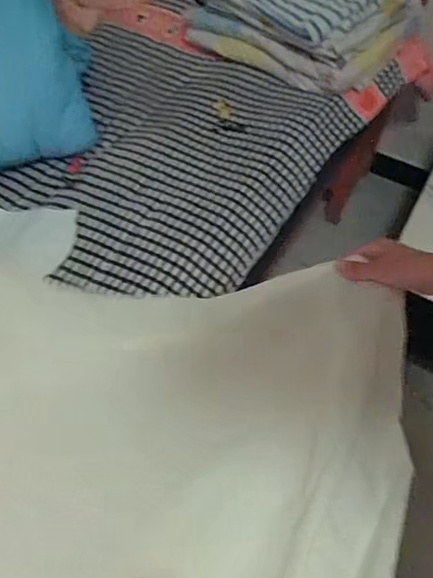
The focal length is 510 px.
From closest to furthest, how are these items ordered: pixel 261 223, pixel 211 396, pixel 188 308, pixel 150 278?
1. pixel 211 396
2. pixel 188 308
3. pixel 150 278
4. pixel 261 223

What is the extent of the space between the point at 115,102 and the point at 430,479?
123.7 cm

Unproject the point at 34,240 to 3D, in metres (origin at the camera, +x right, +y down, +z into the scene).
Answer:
(-0.331, -0.089, 0.928)

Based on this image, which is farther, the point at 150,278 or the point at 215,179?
the point at 215,179

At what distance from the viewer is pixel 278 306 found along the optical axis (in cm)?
66.0

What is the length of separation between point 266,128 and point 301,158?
100 millimetres

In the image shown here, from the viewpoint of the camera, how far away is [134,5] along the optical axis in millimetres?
1363

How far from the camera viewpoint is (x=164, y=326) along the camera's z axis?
0.718 metres

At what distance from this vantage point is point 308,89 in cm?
110.6

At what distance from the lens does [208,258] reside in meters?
0.922

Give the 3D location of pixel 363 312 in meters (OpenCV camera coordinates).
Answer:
(0.180, 0.028, 0.628)

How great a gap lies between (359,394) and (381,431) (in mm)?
46

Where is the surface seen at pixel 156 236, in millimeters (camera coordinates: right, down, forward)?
(-111, -97, 939)

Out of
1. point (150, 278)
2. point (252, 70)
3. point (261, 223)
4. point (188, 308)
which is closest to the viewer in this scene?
point (188, 308)

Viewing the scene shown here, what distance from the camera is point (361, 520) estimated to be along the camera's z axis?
541 millimetres

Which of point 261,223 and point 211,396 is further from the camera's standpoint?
point 261,223

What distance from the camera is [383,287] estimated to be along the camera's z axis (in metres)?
0.616

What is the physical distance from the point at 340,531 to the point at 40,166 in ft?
2.943

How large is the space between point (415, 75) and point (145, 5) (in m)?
0.745

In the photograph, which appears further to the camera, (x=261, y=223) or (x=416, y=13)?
(x=416, y=13)

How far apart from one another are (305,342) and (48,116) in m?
0.713

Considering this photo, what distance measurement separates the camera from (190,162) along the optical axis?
1.055 metres

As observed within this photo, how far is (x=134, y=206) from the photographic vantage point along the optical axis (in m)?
0.982
